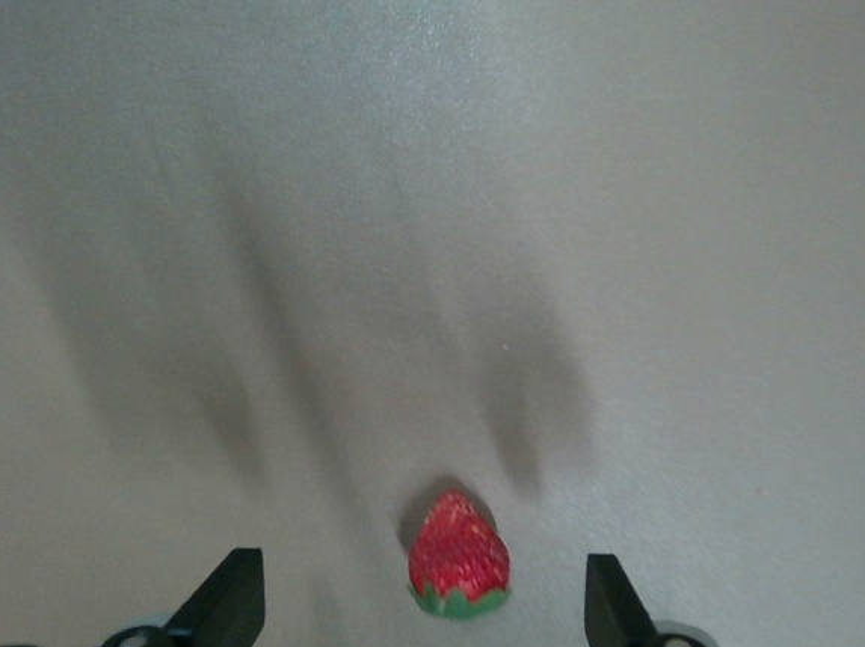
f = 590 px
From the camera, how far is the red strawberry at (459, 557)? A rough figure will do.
Roughly 18 cm from the viewpoint.
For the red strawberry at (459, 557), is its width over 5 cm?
No.
